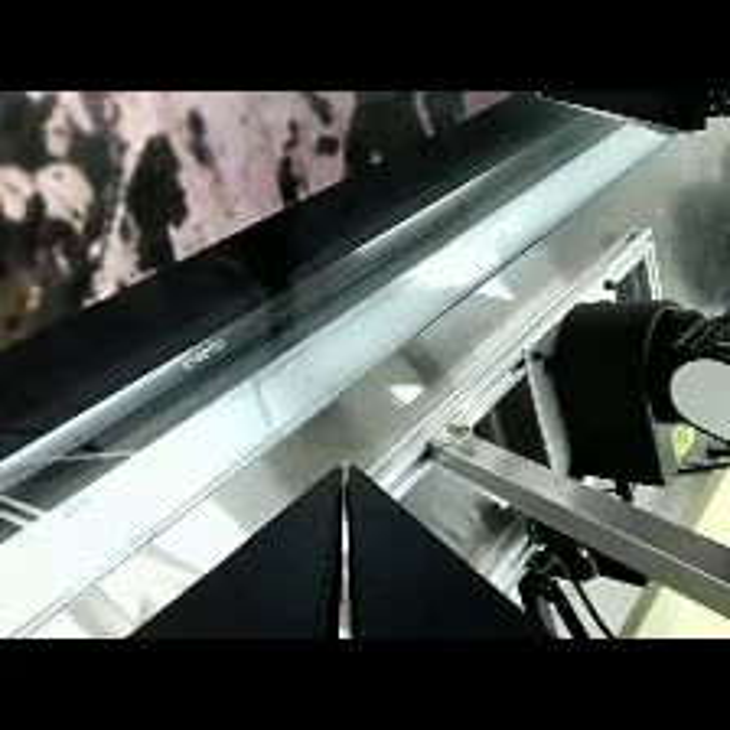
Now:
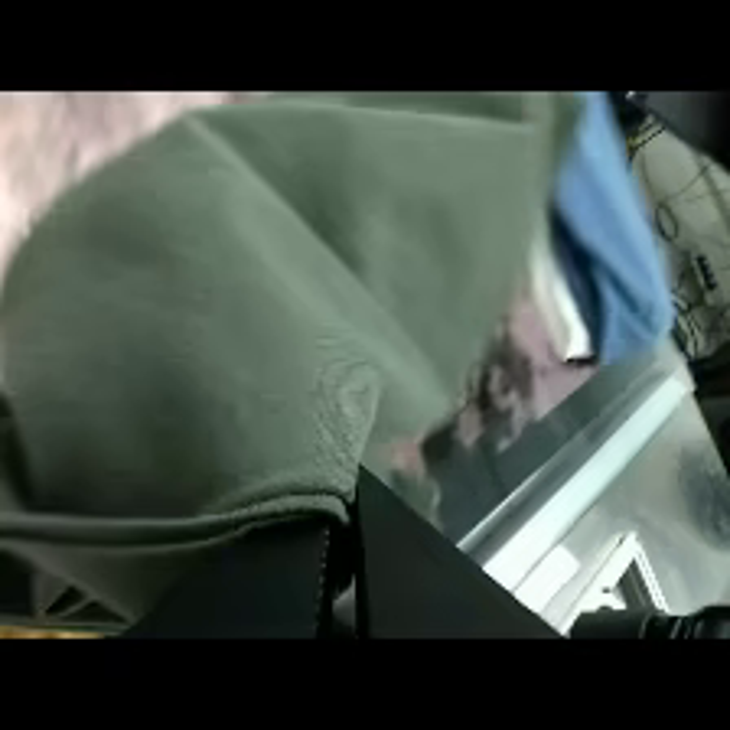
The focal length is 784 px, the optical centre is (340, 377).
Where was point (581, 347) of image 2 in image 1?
out of view
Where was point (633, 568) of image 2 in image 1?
[639, 267]
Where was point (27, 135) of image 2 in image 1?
out of view
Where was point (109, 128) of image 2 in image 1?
out of view
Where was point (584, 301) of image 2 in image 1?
out of view
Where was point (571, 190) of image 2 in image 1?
out of view
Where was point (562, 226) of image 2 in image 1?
out of view
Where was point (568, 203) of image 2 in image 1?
out of view
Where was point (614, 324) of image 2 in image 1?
out of view
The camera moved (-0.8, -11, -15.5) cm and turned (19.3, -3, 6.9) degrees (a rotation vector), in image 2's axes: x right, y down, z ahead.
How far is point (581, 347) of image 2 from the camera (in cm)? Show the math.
Same point in image 1: out of view, so can't triangulate
Estimated depth: about 88.0 cm
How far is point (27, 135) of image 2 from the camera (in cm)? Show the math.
Same point in image 1: out of view, so can't triangulate
Estimated depth: about 53.0 cm
